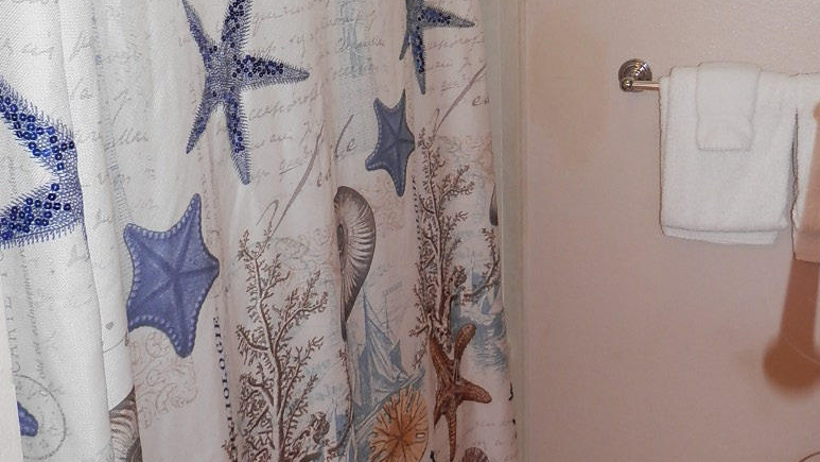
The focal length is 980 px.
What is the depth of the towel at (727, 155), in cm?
196.8
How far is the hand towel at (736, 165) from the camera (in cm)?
196.8
